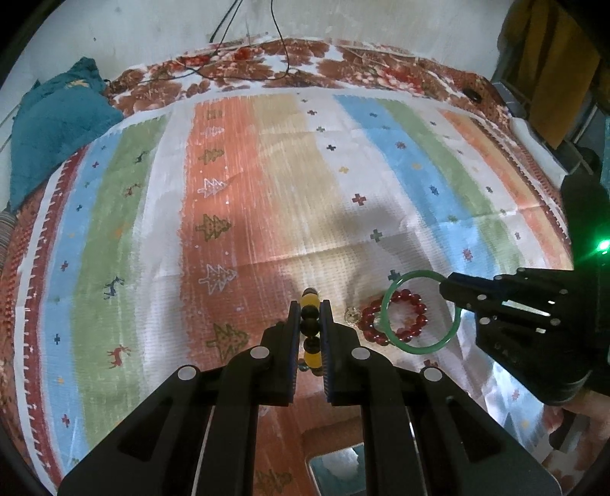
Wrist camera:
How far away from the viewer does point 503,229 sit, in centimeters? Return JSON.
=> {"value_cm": 32.6}
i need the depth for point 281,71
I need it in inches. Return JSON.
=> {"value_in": 19.7}
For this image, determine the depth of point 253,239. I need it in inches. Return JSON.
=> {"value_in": 10.3}
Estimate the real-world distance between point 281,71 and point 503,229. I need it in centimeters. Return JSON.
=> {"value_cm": 65.4}
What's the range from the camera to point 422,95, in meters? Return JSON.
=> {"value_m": 0.575}
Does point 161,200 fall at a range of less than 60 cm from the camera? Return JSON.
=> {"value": true}
